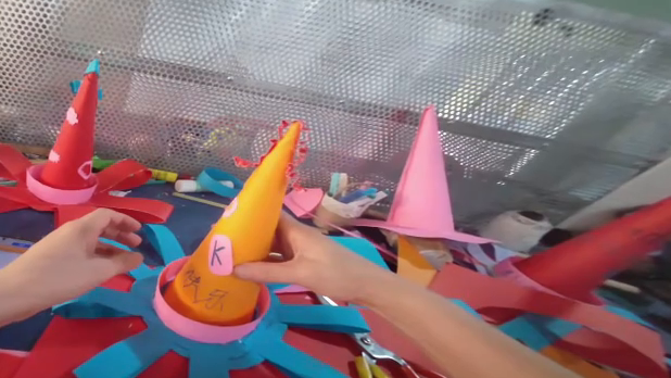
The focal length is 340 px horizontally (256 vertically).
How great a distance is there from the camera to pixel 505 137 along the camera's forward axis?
2.716 ft

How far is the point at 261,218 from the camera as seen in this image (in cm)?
27.8

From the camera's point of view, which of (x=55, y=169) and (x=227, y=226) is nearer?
(x=227, y=226)

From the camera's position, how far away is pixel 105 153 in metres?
0.546

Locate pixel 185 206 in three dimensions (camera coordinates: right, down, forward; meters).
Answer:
(-0.219, 0.038, 0.517)

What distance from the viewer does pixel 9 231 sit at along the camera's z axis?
29.3cm

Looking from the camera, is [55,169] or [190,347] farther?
[55,169]

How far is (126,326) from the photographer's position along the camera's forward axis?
0.262 meters

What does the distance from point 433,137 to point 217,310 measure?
512 mm

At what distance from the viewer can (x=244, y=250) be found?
282 mm

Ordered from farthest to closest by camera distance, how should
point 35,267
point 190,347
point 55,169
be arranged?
point 55,169
point 190,347
point 35,267

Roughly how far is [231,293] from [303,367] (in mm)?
103

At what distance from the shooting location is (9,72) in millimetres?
1003

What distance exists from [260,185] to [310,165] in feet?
1.595

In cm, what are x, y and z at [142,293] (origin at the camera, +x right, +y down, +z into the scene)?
(-17.9, 14.4, 30.6)

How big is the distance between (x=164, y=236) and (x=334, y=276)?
22.5 centimetres

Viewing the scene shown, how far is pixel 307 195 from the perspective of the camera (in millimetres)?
709

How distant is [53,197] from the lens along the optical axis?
374 mm

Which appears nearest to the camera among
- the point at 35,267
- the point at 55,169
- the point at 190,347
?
the point at 35,267

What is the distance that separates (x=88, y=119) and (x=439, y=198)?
0.557 m

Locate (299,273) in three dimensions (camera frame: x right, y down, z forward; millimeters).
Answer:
(-24, 86, 280)

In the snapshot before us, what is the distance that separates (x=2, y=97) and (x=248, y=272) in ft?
5.319
